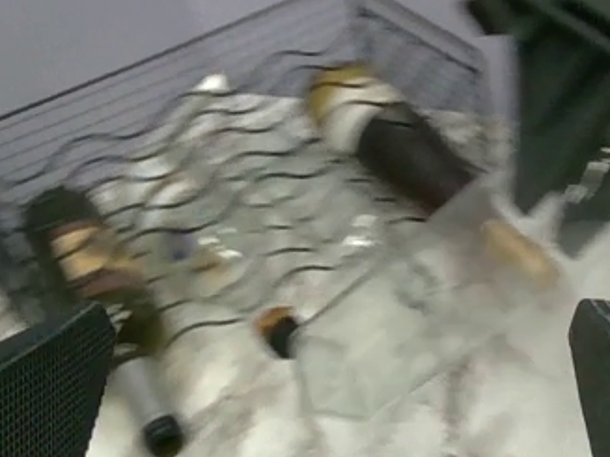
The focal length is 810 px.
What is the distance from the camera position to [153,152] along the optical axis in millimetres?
847

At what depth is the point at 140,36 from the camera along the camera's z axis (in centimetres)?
84.8

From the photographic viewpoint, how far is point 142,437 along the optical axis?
495 mm

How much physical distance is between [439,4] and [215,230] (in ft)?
1.031

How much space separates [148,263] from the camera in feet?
2.315

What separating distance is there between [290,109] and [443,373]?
397mm

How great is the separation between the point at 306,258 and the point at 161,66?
328mm

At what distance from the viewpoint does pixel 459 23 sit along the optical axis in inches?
31.12

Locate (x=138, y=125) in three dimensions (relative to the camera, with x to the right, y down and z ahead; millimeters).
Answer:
(-171, -108, 863)

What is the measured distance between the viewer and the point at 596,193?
380 millimetres

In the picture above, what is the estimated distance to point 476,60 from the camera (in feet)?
2.649

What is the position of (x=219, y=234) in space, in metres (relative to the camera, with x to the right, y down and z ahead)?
(-0.073, 0.005, 0.721)

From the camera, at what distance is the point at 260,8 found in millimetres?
887

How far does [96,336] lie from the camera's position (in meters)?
0.145

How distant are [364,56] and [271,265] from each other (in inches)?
11.83

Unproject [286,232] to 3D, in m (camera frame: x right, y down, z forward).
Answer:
(-0.014, 0.003, 0.705)
